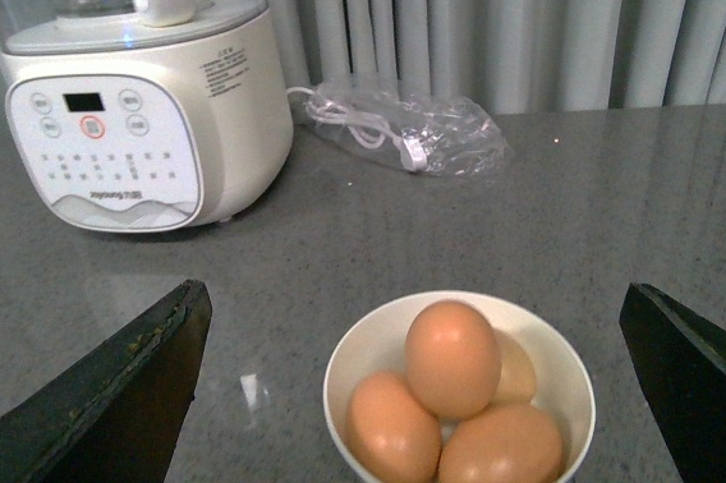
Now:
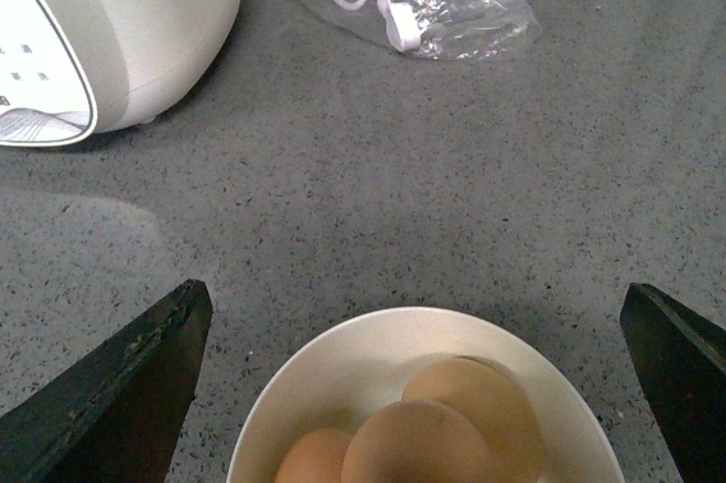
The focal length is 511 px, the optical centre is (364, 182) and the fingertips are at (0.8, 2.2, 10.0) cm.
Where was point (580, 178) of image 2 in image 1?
[552, 241]
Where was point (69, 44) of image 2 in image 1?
[196, 151]
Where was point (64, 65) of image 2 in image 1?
[189, 167]
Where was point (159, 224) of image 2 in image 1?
[240, 282]
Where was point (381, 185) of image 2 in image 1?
[406, 252]
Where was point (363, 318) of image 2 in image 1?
[404, 300]
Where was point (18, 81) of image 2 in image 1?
[153, 179]
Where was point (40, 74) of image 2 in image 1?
[170, 173]
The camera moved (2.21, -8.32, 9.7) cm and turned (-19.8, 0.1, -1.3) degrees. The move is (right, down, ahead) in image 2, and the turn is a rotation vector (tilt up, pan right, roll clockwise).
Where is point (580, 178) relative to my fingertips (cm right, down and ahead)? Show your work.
Same point in image 1: (552, 241)
Lens distortion: small
Corrected for the turn = (552, 241) rotated by (19.8, -0.1, 1.3) degrees = (555, 66)
Disparity in y = 66 − 178 = -112 px
Pixels from centre = 66 − 182 = -116 px
Depth = (focal length × move down − pixels from centre × move ahead) ÷ disparity = (511 × (-8.32) − (-116) × 9.7) ÷ (-112) = (-4251.52 − (-1125.2)) ÷ (-112) = -3126.32 ÷ (-112) = 27.9 cm
Right of the camera = (x − centre x) × depth ÷ focal length = (580 − 364) × 27.9 ÷ 511 = 11.8 cm
Down from the camera = (y − centre y) × depth ÷ focal length = (178 − 182) × 27.9 ÷ 511 = -0.2 cm
Offset = (right, down, depth) − fingertips = (11.8, -0.2, 27.9) − (0.8, 2.2, 10.0) = (11.0, -2.4, 17.9) cm
If I closed now, would that point be between the fingertips? no
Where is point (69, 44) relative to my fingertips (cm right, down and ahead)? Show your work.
Same point in image 1: (196, 151)
Lens distortion: small
Corrected for the turn = (196, 151) rotated by (19.8, -0.1, 1.3) degrees = (183, -42)
Disparity in x = 183 − 69 = 114 px
Pixels from centre = 183 − 364 = -181 px
Depth = (focal length × move right − pixels from centre × move ahead) ÷ disparity = (511 × 2.21 − (-181) × 9.7) ÷ 114 = (1129.31 − (-1755.7)) ÷ 114 = 2885.01 ÷ 114 = 25.3 cm
Right of the camera ≈ -14.7 cm
Down from the camera ≈ -7.0 cm
Offset = (right, down, depth) − fingertips = (-14.7, -7.0, 25.3) − (0.8, 2.2, 10.0) = (-15.5, -9.2, 15.3) cm
If I closed now, would that point be between the fingertips? no
